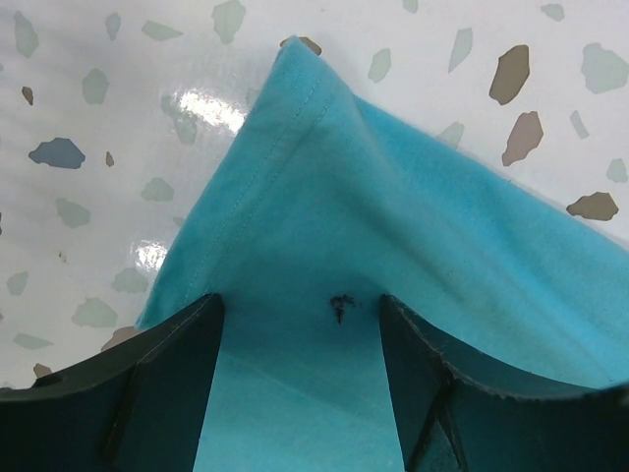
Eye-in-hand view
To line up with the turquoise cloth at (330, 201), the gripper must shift right.
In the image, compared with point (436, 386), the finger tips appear higher.
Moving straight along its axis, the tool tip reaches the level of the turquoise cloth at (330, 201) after 2.7cm.
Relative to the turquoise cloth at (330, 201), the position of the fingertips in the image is lower.
